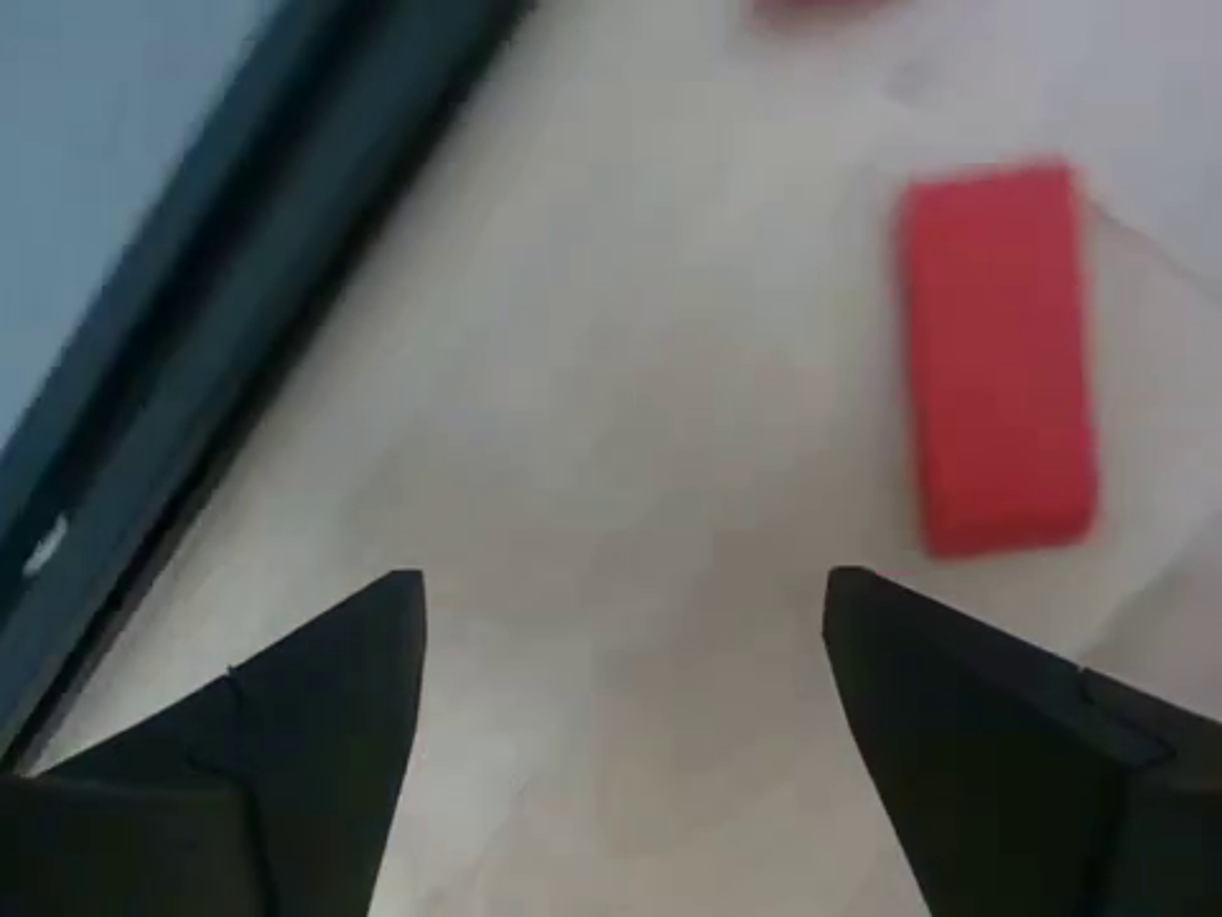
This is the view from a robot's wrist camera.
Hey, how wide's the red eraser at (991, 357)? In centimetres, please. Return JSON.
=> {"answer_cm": 2.1}
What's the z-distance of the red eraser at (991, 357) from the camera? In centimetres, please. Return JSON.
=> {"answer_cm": 9.9}
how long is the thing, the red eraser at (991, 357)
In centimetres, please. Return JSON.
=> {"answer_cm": 4.6}
